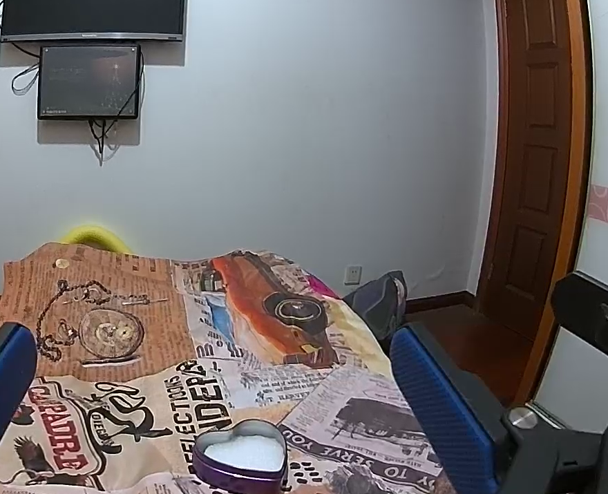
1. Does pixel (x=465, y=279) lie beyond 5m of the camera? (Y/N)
N.
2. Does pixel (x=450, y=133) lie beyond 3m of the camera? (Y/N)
N.
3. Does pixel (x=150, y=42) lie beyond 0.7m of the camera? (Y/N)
Y.
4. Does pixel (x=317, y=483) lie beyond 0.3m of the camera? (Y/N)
Y.
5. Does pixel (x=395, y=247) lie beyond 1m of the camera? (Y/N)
Y.
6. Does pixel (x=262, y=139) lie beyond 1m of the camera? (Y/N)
Y.
